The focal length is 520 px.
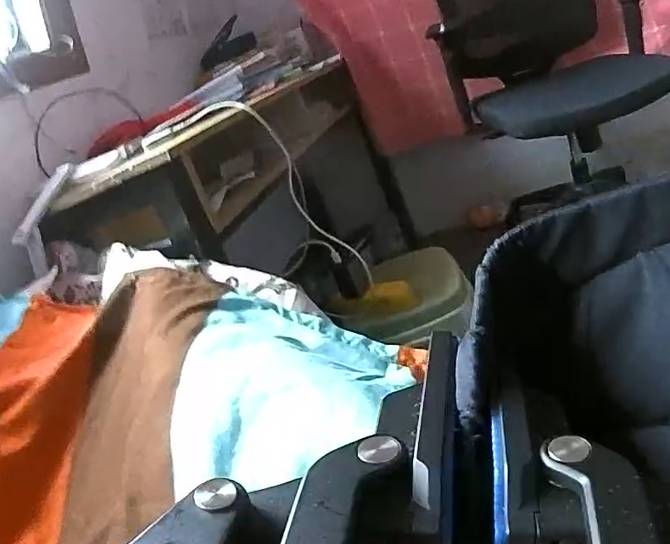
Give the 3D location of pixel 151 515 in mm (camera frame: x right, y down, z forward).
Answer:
(-147, 183, 350)

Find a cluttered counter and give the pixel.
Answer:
(223, 135)

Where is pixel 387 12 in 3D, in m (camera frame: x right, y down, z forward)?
(0.130, -0.780, 1.443)

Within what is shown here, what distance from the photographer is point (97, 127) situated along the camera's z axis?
3.424ft

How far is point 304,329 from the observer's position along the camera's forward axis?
0.51 meters

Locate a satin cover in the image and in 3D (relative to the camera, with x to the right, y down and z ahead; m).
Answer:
(62, 423), at (-0.293, 0.160, 0.481)

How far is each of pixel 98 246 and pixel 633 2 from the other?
1344 mm

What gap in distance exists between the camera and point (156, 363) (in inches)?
18.08

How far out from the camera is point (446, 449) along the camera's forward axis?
83mm

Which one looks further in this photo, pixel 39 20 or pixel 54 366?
pixel 39 20

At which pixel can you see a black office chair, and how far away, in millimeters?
[545, 50], 1294 millimeters

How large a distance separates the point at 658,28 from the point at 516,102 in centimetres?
67.3

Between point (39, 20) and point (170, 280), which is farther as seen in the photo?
point (39, 20)

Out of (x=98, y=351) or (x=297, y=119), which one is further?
(x=297, y=119)

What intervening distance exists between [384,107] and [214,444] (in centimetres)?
138.7

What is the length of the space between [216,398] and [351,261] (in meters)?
0.50

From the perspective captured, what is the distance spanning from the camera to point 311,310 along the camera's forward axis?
60.9 centimetres

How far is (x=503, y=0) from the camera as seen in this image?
4.001ft

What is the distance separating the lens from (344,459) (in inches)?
3.13

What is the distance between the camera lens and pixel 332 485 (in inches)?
2.91
